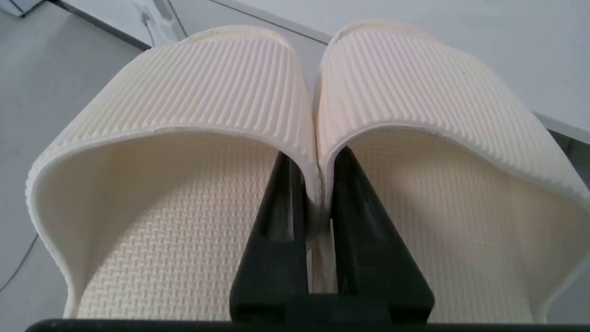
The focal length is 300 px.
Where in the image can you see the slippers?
[193, 120]

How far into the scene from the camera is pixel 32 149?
3.315 ft
